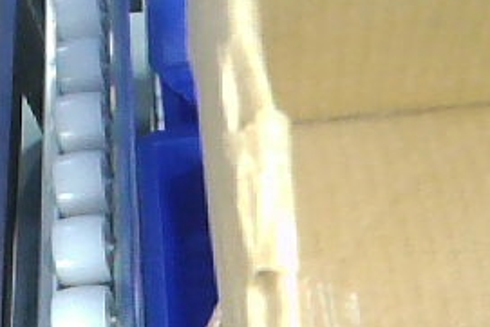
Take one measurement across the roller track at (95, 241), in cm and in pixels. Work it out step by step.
Physical span ≈ 4.0 cm
Edge pixels: (41, 240), (134, 242)
Span in the image = √((134 - 41)² + (242 - 240)²) = 93 px
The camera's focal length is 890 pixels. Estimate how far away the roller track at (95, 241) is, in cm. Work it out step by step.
Depth = focal length · physical span / span in the image = 890 · 4.0 / 93 = 38.3 cm
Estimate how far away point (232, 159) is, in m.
0.116
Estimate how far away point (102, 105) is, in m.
0.425
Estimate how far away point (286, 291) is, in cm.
11.0
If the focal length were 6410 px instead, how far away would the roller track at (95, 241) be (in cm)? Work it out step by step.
Depth = focal length · physical span / span in the image = 6410 · 4.0 / 93 = 275.7 cm
